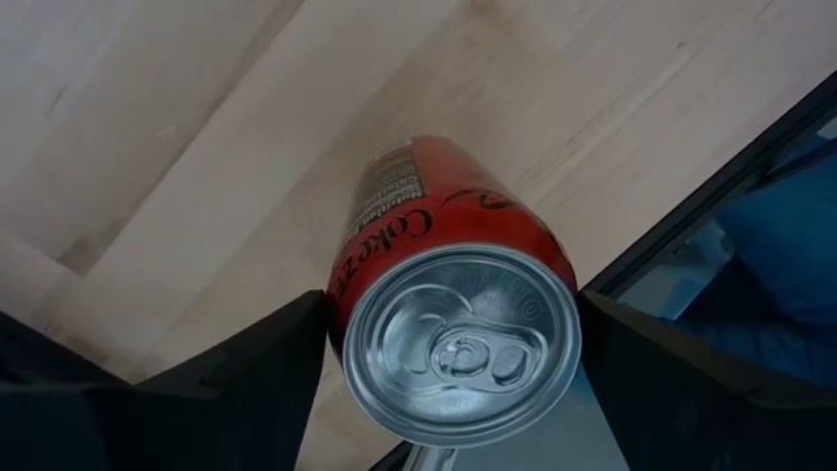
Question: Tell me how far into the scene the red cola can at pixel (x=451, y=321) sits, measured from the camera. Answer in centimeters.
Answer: About 9.4 centimeters.

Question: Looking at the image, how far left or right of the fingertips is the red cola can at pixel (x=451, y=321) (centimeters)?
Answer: 0.3 centimeters left.

